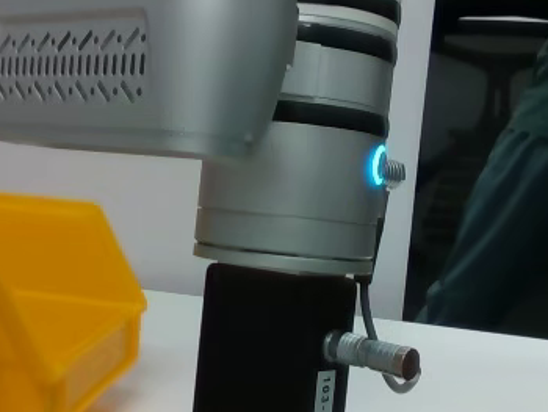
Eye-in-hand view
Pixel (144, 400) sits 58.7 cm from the camera.
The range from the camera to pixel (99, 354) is 51.9 cm.
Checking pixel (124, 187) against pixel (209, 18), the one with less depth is pixel (209, 18).
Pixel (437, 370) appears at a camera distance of 68.0 cm.
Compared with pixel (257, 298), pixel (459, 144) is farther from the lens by 210.3 cm.
